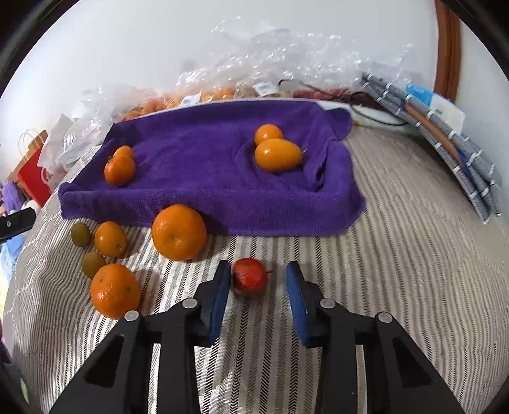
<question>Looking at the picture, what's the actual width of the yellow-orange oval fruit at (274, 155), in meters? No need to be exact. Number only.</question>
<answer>0.04</answer>
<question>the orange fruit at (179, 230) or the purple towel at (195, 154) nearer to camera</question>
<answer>orange fruit</answer>
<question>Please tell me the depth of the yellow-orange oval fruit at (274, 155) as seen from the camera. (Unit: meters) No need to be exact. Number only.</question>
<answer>0.16</answer>
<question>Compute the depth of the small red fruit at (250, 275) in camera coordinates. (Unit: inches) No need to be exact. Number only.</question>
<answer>4</answer>
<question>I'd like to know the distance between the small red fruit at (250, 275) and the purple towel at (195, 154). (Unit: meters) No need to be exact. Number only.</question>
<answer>0.17</answer>
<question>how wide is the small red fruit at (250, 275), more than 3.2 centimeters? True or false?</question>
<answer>False</answer>
